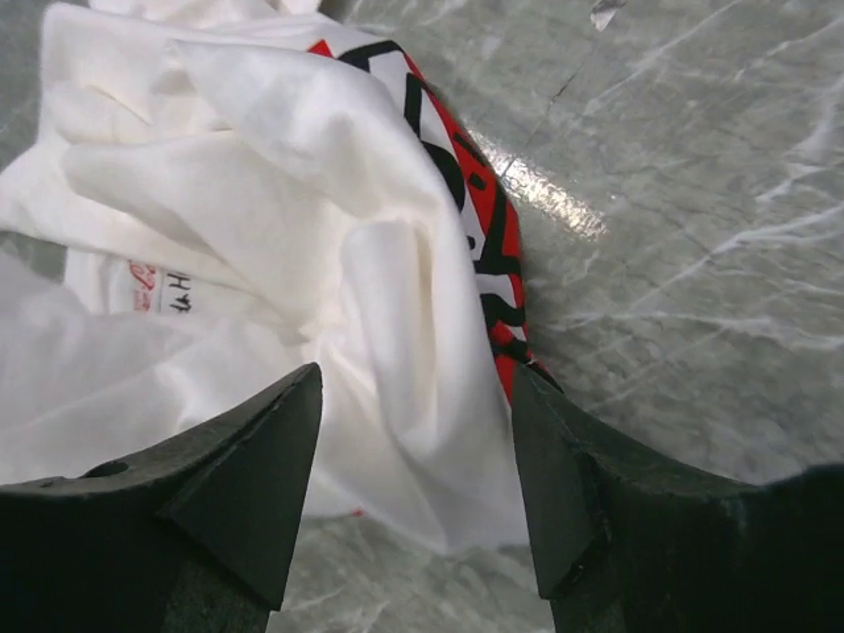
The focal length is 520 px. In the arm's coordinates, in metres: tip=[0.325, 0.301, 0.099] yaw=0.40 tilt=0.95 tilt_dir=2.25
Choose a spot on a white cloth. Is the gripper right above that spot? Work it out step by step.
White cloth: pixel (224, 172)
Spot straight below the gripper: (414, 378)
Gap right in the picture ≈ -0.079 m
Gap up in the picture ≈ 0.070 m
Picture right, in the arm's axes = (cos(yaw), sin(yaw)) = (cos(0.40), sin(0.40)) = (0.921, 0.389)
Picture up, in the arm's axes = (-sin(yaw), cos(yaw)) = (-0.389, 0.921)
Move = gap right × picture right + gap up × picture up = -0.079 × (0.921, 0.389) + 0.070 × (-0.389, 0.921) = (-0.100, 0.034) m
New position = tip + move = (0.325, 0.301) + (-0.100, 0.034) = (0.225, 0.335) m
Distance to move = √((-0.100)² + 0.034²) = 0.106 m
Lined up (within 0.02 m)? 0.106 ≥ 0.02, so no
